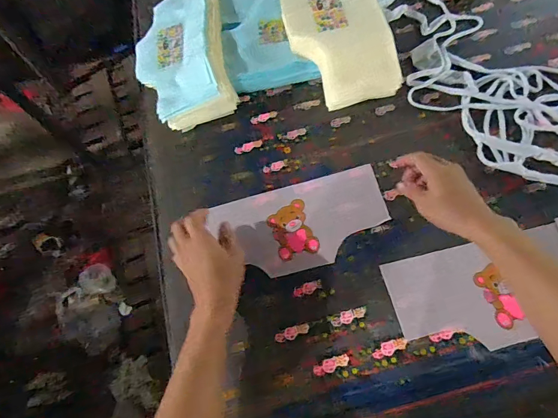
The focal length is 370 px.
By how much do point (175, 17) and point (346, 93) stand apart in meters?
0.370

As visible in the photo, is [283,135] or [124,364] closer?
[283,135]

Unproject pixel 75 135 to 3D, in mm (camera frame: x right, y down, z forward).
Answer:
(-931, -337, 1767)

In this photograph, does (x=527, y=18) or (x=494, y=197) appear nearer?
(x=494, y=197)

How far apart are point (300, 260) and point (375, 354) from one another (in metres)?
0.157

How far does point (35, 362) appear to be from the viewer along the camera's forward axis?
4.671 ft

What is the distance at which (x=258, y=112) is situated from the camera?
64.5 centimetres

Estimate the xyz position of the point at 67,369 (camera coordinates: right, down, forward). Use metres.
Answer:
(-0.775, 0.593, 1.405)

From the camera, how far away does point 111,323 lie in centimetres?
147.1

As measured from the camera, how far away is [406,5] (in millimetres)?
676

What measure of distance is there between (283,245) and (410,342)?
0.213m

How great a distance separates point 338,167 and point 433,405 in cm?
34.7

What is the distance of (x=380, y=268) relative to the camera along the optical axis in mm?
500

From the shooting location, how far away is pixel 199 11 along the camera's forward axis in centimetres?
67.6

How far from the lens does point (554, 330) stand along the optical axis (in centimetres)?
34.3

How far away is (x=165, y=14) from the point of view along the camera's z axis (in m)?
0.730

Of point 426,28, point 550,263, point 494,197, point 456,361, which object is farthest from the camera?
point 426,28

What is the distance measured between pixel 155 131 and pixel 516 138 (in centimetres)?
60.1

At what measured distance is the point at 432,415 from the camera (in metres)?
0.416

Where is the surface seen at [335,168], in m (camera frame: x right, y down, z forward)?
(0.089, -0.064, 0.578)

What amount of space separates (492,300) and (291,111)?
1.378ft

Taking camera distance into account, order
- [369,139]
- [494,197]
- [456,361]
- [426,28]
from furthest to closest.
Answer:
[426,28] > [369,139] > [494,197] > [456,361]

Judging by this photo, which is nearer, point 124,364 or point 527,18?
point 527,18
